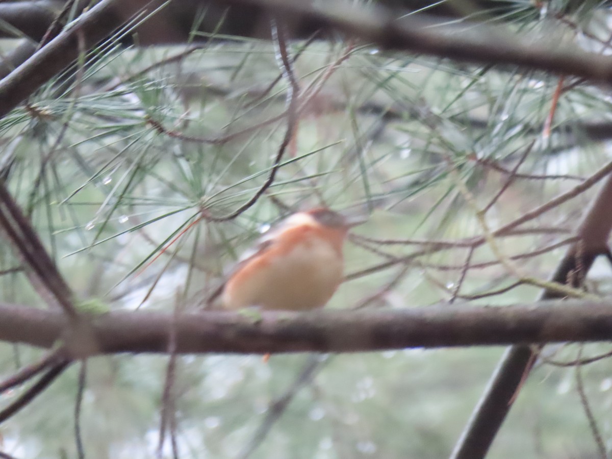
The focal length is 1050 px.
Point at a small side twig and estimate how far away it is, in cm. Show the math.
Pixel: (290, 122)
Opposite edges: (232, 219), (281, 26)
Span in pixels = sqrt((281 - 232)**2 + (219 - 26)**2) = 199 px
Physical span ~ 11.5 cm
Depth = focal length * physical span / span in pixels = 1050 * 11.5 / 199 = 60.7 cm
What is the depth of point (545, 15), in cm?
75.7
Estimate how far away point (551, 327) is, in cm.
64.3
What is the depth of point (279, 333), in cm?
67.3
